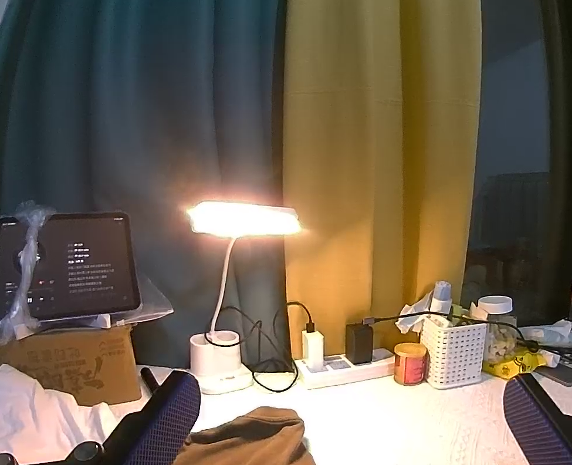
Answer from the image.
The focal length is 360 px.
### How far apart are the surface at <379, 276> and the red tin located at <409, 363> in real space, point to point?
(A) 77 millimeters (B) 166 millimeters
B

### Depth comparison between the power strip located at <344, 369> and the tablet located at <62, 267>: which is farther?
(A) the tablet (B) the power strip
B

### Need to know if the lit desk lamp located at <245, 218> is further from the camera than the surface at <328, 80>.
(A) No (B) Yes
A

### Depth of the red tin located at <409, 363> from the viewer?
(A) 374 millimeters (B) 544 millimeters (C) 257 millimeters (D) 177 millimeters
B

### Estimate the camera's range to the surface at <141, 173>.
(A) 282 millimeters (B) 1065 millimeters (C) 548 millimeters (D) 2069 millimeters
C

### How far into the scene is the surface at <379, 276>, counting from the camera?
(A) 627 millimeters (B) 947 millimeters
A

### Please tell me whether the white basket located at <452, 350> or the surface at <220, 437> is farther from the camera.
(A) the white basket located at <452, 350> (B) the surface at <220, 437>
A

